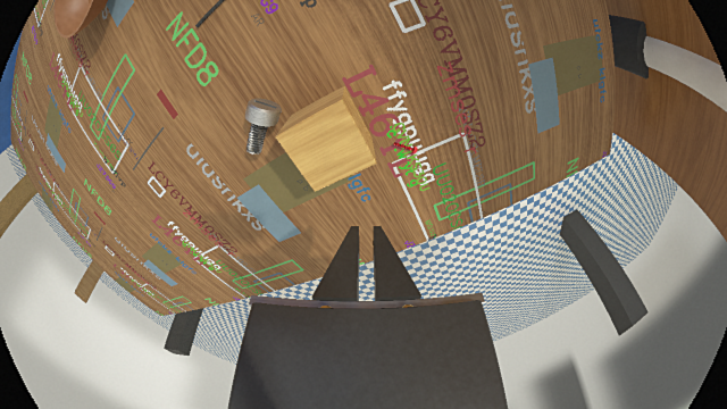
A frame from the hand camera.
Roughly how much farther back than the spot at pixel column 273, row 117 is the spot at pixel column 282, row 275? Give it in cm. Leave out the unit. 17.0
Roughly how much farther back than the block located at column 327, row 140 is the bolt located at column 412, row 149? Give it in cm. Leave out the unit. 6.1
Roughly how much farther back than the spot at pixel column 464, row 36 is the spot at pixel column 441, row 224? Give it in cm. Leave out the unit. 13.4
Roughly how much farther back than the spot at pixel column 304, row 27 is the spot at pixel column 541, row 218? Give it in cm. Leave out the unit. 124.9
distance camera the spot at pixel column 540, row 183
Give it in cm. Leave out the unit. 25.9
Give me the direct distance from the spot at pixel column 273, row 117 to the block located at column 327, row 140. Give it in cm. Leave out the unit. 5.7
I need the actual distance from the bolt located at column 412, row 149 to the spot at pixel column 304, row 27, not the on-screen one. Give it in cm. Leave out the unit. 14.8
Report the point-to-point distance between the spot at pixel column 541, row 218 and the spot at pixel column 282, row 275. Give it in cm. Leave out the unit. 177.0
